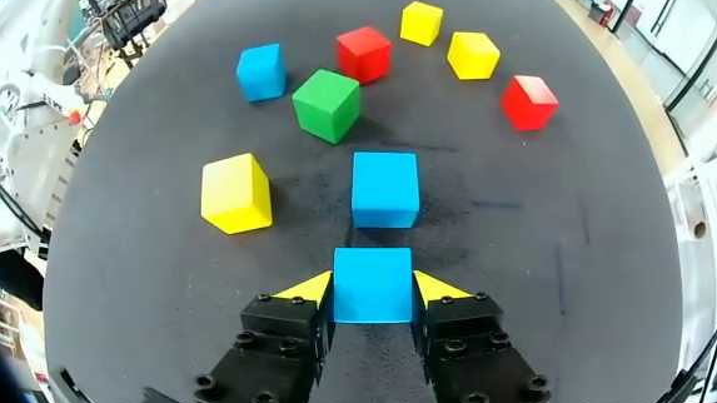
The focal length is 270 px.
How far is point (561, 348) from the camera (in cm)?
10.8
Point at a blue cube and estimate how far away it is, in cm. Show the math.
Location: (383, 175)
Endpoints: (352, 190), (418, 190)
Apparent span = 418 − 352 = 66 px
Real span ≈ 3.0 cm
Distance from the camera = focal length × real span / apparent span = 270 × 3.0 / 66 = 12.3 cm
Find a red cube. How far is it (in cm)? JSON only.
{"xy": [364, 49], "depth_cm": 16.9}
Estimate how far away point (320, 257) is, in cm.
13.2
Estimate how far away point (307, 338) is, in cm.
6.5
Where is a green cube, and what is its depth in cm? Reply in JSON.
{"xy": [328, 99], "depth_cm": 14.4}
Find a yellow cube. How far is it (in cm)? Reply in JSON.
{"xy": [237, 197], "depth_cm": 11.2}
